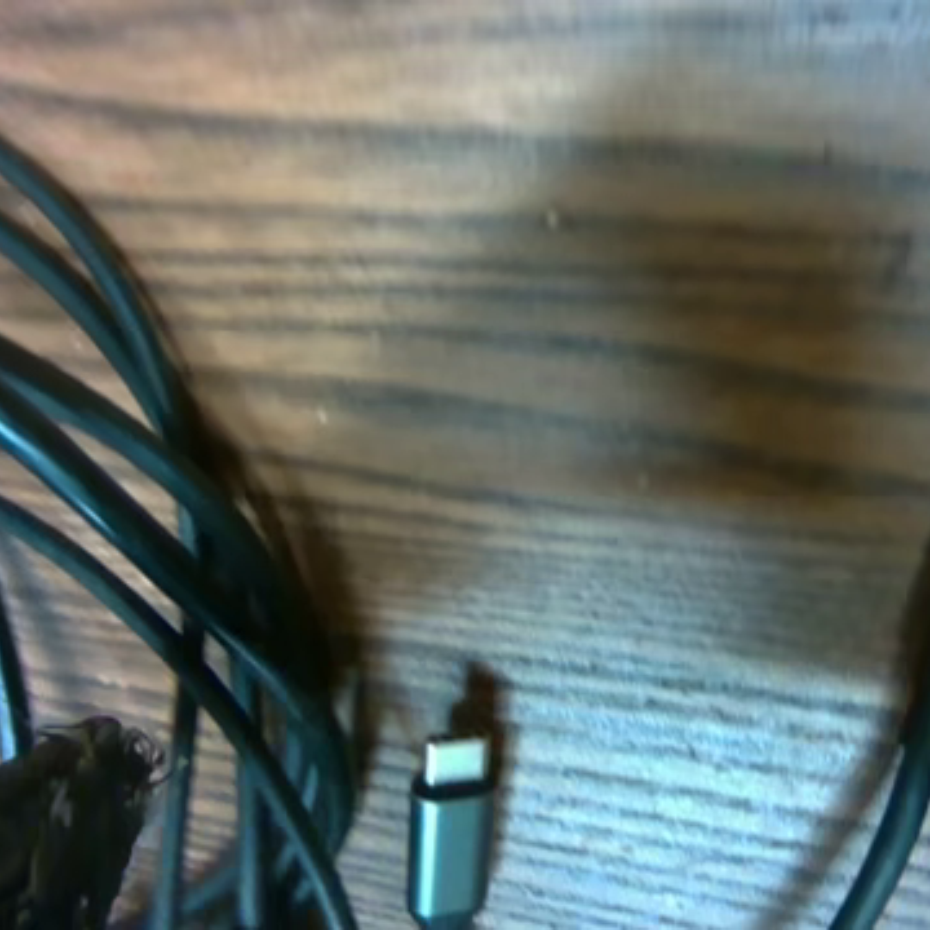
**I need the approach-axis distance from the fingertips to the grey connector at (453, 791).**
Approx. 12 millimetres.

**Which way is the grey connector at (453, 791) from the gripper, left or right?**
Left.

